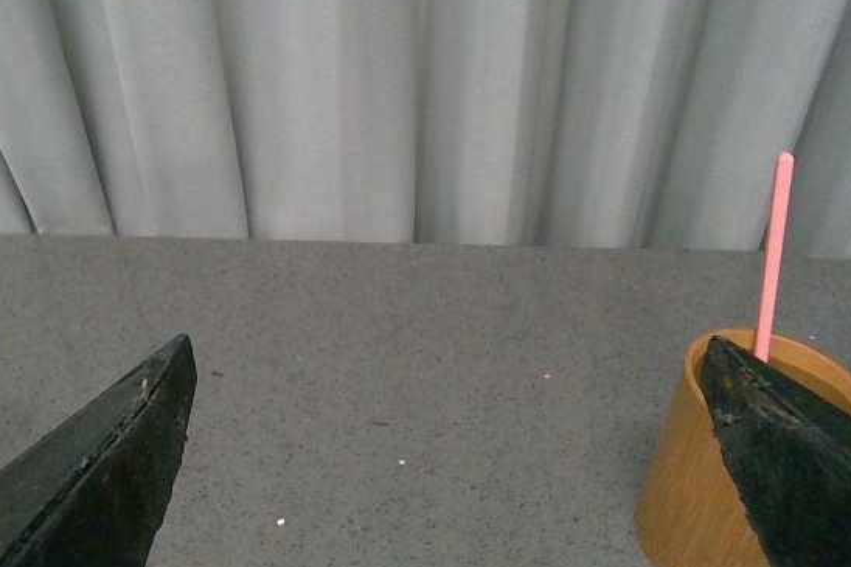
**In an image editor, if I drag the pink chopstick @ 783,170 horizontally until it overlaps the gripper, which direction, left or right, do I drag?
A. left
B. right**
A

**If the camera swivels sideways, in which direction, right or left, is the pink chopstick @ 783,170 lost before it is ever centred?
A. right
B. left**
B

